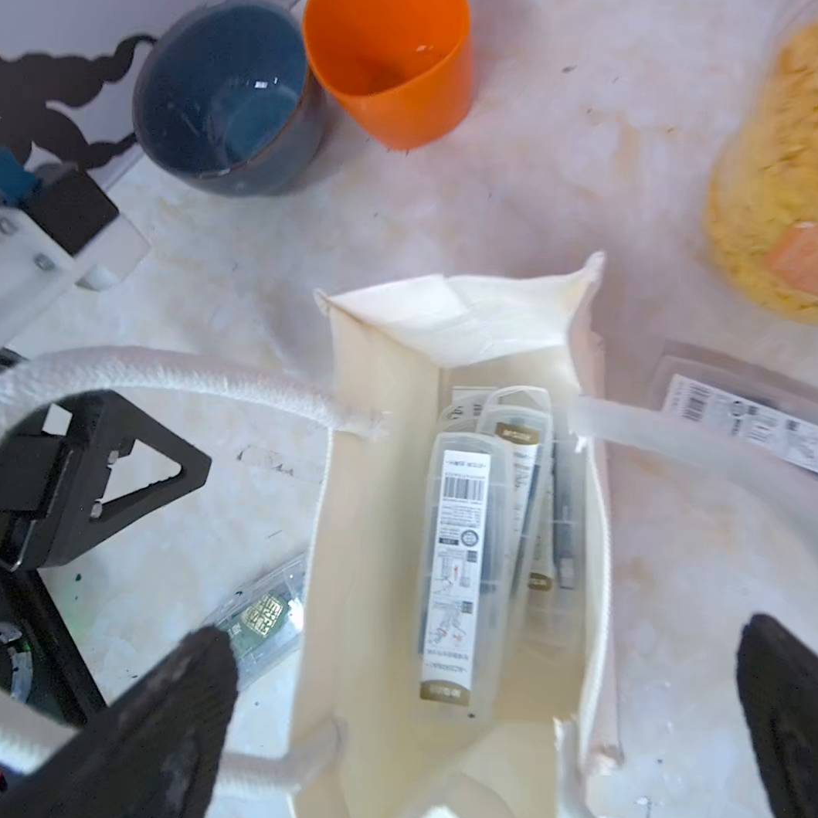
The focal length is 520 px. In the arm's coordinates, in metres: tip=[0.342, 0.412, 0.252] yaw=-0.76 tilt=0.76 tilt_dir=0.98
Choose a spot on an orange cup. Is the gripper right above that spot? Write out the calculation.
Orange cup: pixel (388, 42)
Spot straight below the gripper: (550, 565)
Error right in the image ≈ -0.116 m
Error up in the image ≈ 0.363 m
Image right, in the arm's axes = (cos(yaw), sin(yaw)) = (cos(-0.76), sin(-0.76)) = (0.725, -0.689)
Image up, in the arm's axes = (-sin(yaw), cos(yaw)) = (0.689, 0.725)
Move = error right × image right + error up × image up = -0.116 × (0.725, -0.689) + 0.363 × (0.689, 0.725) = (0.166, 0.343) m
Target = tip + move = (0.342, 0.412) + (0.166, 0.343) = (0.508, 0.755) m
Length of the move = √(0.166² + 0.343²) = 0.381 m
Lined up (within 0.02 m)? 0.381 ≥ 0.02, so no
